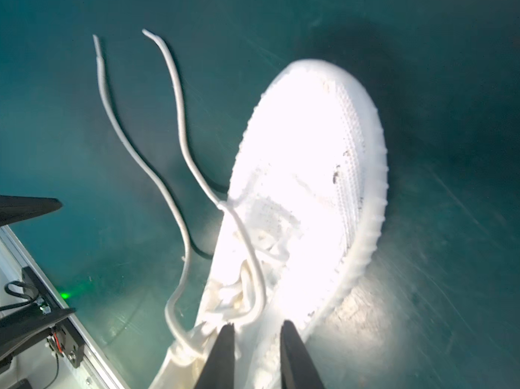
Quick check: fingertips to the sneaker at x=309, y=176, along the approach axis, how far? 5.4 centimeters
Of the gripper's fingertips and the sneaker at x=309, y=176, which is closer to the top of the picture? The sneaker at x=309, y=176
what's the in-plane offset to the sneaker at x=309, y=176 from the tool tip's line Right: 2.9 centimeters / up: 3.8 centimeters
